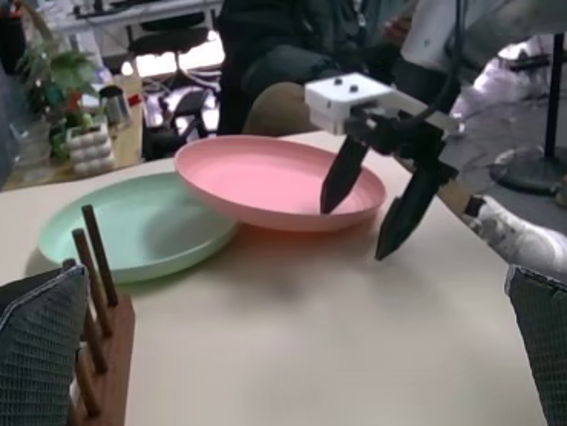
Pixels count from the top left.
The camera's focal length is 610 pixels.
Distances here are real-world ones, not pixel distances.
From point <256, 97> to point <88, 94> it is 0.312 m.
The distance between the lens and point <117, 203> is 0.614 m.
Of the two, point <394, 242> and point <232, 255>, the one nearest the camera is point <394, 242>.
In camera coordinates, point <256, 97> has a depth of 0.980 m.
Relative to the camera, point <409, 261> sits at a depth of 0.464 m.
